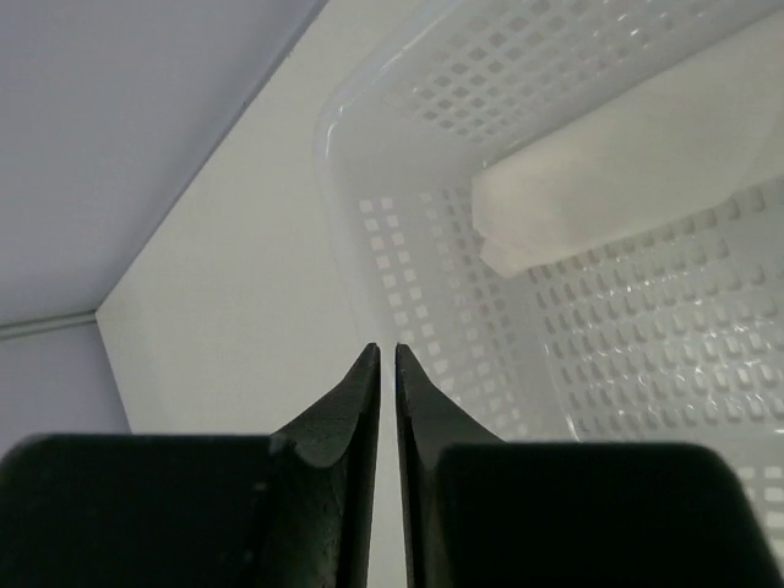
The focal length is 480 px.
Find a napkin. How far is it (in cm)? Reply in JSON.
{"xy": [613, 184], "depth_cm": 24.4}
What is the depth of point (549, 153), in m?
0.265
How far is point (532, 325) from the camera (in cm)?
29.0
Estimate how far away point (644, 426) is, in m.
0.262
